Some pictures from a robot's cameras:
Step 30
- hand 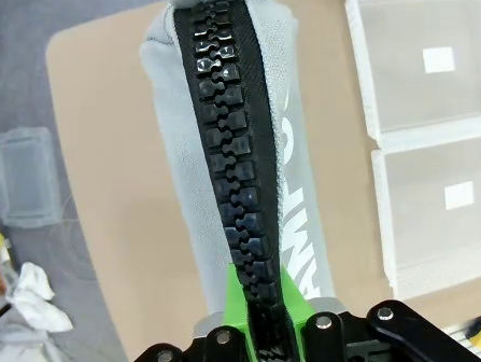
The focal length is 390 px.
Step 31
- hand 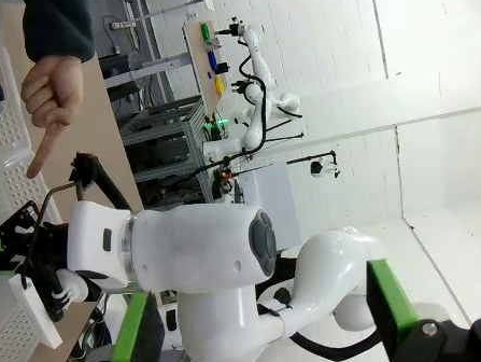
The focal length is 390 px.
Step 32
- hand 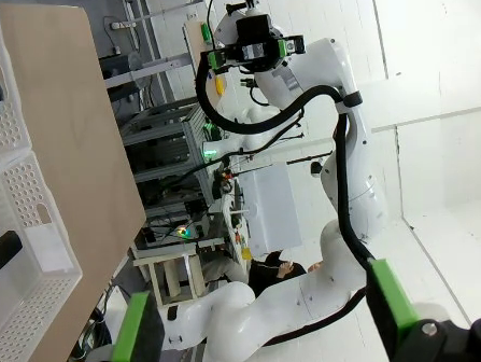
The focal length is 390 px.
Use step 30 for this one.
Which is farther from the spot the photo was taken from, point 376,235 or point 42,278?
Point 42,278
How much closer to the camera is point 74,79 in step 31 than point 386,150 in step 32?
3287 mm
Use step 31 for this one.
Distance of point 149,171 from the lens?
2550 mm
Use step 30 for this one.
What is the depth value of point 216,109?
114 mm
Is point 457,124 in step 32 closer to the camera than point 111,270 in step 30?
Nope
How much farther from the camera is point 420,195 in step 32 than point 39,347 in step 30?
2268 mm
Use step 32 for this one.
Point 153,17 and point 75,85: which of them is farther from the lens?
Point 153,17
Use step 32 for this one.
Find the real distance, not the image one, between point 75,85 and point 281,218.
2843 mm
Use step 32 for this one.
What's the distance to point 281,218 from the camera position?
3486 mm
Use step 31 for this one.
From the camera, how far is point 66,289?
338 mm
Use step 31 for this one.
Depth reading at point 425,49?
3305 mm
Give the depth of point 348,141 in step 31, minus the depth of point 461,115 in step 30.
3248 mm
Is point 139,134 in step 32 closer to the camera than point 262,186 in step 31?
Yep
